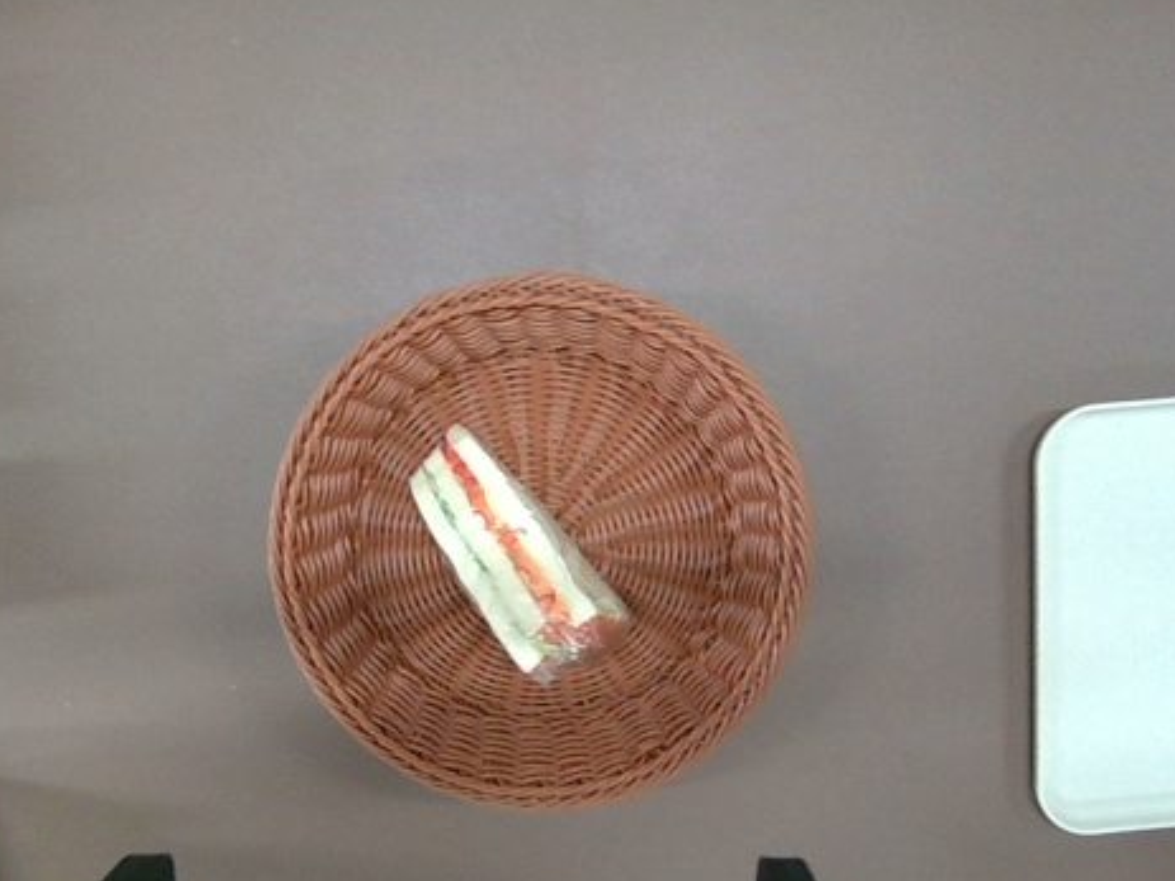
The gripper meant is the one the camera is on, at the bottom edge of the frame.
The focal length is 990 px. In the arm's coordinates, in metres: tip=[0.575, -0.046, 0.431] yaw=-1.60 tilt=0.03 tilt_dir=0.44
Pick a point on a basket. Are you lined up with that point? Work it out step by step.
Basket: pixel (628, 417)
Where the gripper would land: (528, 574)
Error right in the image ≈ 0.055 m
Error up in the image ≈ 0.076 m
Image right, in the arm's axes = (cos(yaw), sin(yaw)) = (cos(-1.60), sin(-1.60)) = (-0.029, -1.000)
Image up, in the arm's axes = (-sin(yaw), cos(yaw)) = (1.000, -0.029)
Move = error right · image right + error up · image up = 0.055 · (-0.029, -1.000) + 0.076 · (1.000, -0.029) = (0.074, -0.057) m
Goal = tip + move = (0.575, -0.046) + (0.074, -0.057) = (0.649, -0.103) m
Length of the move = √(0.074² + (-0.057)²) = 0.093 m
Lined up (within 0.02 m)? 0.093 ≥ 0.02, so no
